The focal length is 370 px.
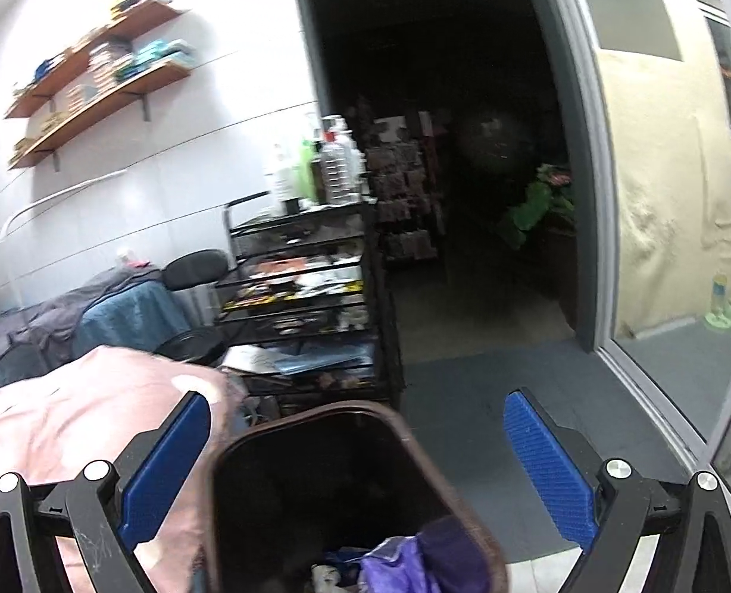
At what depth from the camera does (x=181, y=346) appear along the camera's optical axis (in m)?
1.195

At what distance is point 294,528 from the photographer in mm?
423

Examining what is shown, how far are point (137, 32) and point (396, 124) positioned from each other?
2368 millimetres

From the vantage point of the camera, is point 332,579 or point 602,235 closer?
point 332,579

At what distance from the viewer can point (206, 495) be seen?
28.5 cm

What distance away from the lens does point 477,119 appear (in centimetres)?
273.8

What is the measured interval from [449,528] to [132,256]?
1.712 metres

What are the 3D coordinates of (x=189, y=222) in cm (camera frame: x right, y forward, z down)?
(-73.7, 139.2, -30.9)

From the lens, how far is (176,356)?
3.698ft

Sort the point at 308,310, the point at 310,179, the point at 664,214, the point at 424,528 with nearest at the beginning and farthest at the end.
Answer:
the point at 424,528
the point at 308,310
the point at 310,179
the point at 664,214

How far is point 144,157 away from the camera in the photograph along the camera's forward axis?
1.303 m

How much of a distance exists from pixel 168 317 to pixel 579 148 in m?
1.768

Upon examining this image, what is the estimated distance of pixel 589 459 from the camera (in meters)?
0.072

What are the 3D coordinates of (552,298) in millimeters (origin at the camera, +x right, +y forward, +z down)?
(1187, 2120, 14)

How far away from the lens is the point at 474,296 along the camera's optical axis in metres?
2.399

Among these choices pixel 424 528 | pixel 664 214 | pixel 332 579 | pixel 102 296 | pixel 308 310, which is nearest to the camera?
pixel 424 528

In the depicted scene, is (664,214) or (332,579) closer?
(332,579)

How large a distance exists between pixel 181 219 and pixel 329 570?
140.6cm

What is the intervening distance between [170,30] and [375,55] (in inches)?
80.04

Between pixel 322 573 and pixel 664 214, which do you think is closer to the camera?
pixel 322 573

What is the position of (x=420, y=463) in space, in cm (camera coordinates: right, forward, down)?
(5.0, 30.3, 14.9)

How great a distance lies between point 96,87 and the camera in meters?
1.074

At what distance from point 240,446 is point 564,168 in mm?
2472
